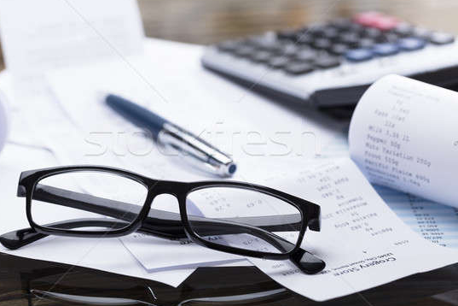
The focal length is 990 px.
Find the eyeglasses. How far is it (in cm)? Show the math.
Position in the image: (194, 217)
Endpoints: (17, 194), (319, 227)
Size in the image = √((319 - 17)² + (227 - 194)²) = 304 px
Real size ≈ 13.8 cm
Distance = focal length × real size / size in the image = 990 × 13.8 / 304 = 44.9 cm
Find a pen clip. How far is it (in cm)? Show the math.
Position in the image: (195, 151)
Endpoints: (159, 132), (234, 172)
Size in the image = √((234 - 159)² + (172 - 132)²) = 85 px
Real size ≈ 4.4 cm
Distance = focal length × real size / size in the image = 990 × 4.4 / 85 = 51.2 cm
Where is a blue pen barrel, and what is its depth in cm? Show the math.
Position in the image: (136, 114)
Endpoints: (106, 97), (162, 128)
Size in the image = √((162 - 106)² + (128 - 97)²) = 64 px
Real size ≈ 3.7 cm
Distance = focal length × real size / size in the image = 990 × 3.7 / 64 = 57.2 cm
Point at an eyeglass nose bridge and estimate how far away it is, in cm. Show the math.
Position in the image: (167, 189)
Endpoints: (148, 190), (187, 188)
Size in the image = √((187 - 148)² + (190 - 188)²) = 39 px
Real size ≈ 1.7 cm
Distance = focal length × real size / size in the image = 990 × 1.7 / 39 = 43.2 cm
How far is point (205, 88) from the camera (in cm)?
62.7
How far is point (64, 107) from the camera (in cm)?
59.6
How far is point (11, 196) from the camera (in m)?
0.489
